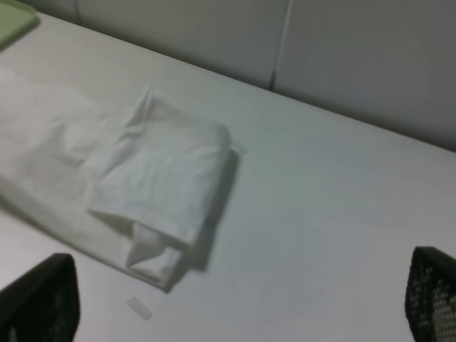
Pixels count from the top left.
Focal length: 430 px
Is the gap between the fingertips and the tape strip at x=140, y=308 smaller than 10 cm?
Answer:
no
